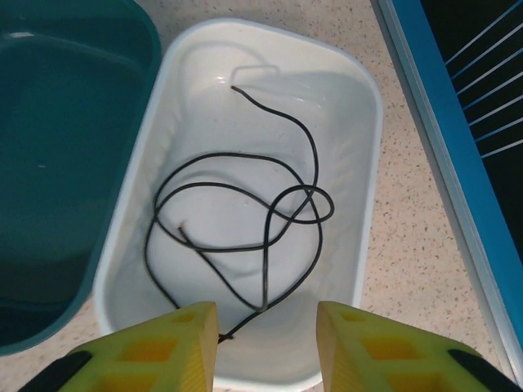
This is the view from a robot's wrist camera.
### Should the camera swing left or right to bring the teal container @ column 80, row 60 toward the centre of the view?
A. left B. right
A

### Sliding the camera sideways to get the teal container @ column 80, row 60 out of the shot quickest, which way should it move, right or left?
A. left B. right
B

